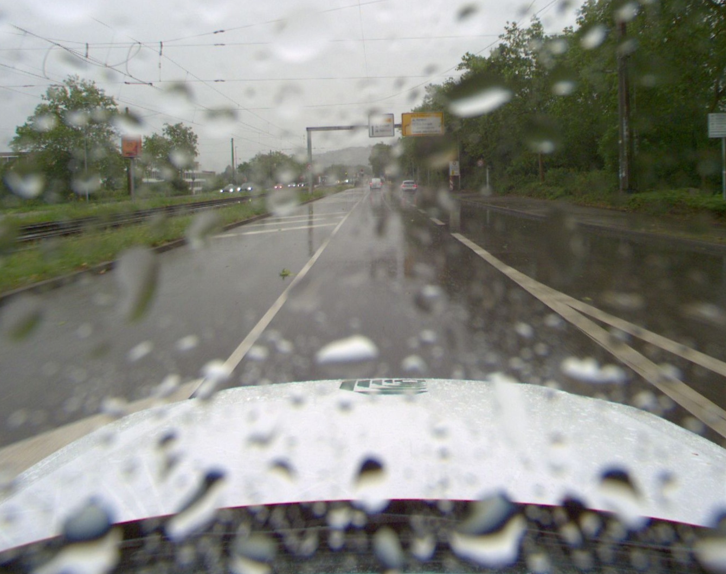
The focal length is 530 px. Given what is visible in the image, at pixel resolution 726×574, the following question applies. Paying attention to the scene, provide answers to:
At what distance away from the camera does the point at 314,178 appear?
4570cm

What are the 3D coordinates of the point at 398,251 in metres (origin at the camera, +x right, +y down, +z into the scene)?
(3.17, -3.22, 46.31)

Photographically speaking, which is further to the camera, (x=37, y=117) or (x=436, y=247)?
(x=37, y=117)

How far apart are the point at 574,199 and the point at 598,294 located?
20980 mm

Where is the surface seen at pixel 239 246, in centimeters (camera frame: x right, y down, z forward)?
(-288, -97, 1244)

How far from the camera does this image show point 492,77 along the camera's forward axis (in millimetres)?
32055

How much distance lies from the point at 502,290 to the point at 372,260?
39.4 m

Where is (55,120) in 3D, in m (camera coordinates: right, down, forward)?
(-31.96, -17.08, 53.14)

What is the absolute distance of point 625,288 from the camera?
7.34 m

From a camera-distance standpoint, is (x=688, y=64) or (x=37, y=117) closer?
(x=688, y=64)

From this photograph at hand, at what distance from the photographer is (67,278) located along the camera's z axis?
8295 mm

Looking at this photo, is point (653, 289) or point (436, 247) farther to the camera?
point (436, 247)

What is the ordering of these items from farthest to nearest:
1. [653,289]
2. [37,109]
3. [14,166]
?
[14,166], [37,109], [653,289]

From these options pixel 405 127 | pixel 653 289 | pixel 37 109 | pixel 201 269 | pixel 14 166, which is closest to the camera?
pixel 653 289

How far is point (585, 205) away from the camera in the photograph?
22.9 meters

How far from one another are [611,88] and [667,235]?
906 inches

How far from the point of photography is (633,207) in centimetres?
1992

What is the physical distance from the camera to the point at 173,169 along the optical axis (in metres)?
77.0

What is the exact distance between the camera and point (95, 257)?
952cm

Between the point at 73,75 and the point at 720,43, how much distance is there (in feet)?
191

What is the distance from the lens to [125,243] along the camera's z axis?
11.1 meters

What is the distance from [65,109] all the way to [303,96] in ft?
99.8

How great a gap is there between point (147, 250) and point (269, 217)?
11.0m
